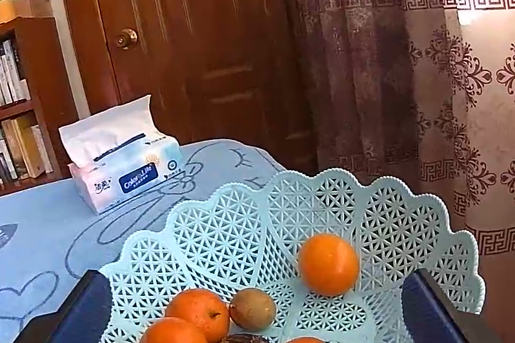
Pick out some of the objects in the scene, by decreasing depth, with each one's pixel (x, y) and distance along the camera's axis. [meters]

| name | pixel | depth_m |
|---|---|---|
| book | [22, 124] | 1.156 |
| tissue pack | [118, 153] | 0.458 |
| orange fruit | [328, 264] | 0.237 |
| small brown potato | [252, 309] | 0.223 |

